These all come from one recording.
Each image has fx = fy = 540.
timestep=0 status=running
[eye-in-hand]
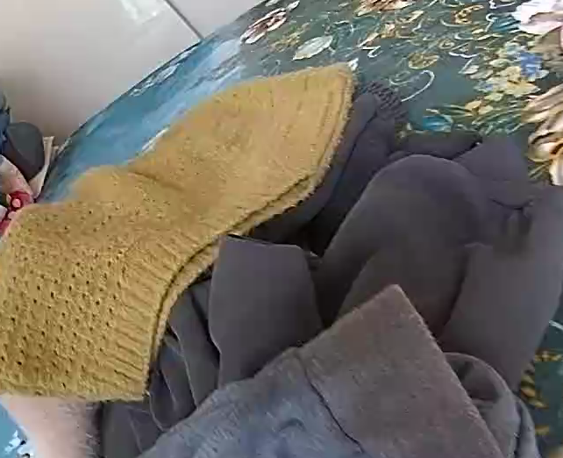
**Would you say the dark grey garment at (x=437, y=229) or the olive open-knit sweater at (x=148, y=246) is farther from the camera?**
olive open-knit sweater

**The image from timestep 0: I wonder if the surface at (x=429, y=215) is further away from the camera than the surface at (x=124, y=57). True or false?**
false

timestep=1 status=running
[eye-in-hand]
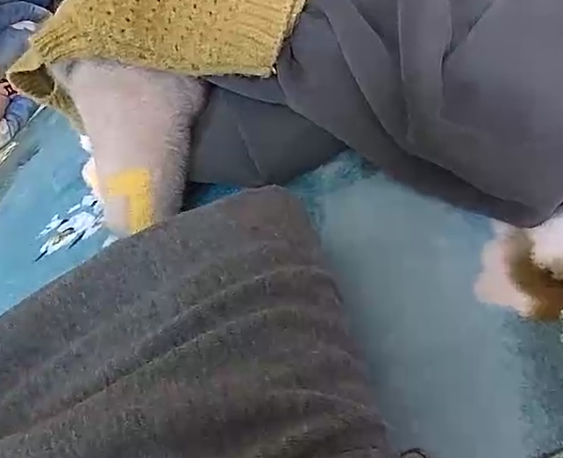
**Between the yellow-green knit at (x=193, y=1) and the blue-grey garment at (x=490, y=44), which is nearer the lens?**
blue-grey garment

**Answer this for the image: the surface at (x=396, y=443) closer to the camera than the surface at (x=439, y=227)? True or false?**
true

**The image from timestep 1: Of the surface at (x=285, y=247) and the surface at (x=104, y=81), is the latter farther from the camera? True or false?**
true

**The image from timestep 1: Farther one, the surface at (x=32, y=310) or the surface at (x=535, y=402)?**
surface at (x=32, y=310)

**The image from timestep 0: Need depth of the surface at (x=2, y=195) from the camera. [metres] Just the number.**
1.218

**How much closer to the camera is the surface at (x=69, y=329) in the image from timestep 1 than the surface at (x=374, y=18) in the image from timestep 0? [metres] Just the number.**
0.557

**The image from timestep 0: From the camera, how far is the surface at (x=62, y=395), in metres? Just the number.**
0.306

